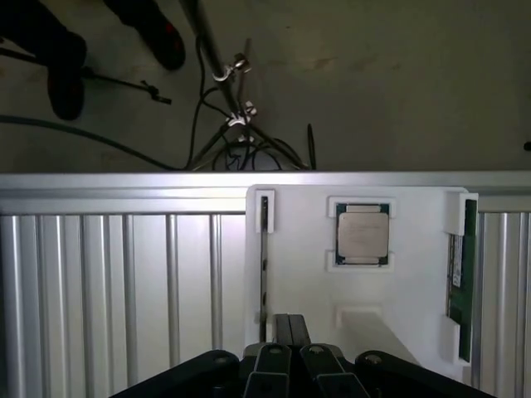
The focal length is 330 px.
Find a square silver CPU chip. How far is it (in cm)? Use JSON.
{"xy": [362, 242], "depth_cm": 27.3}
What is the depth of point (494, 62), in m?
1.14
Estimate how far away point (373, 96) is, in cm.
114.1
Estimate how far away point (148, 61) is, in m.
1.15
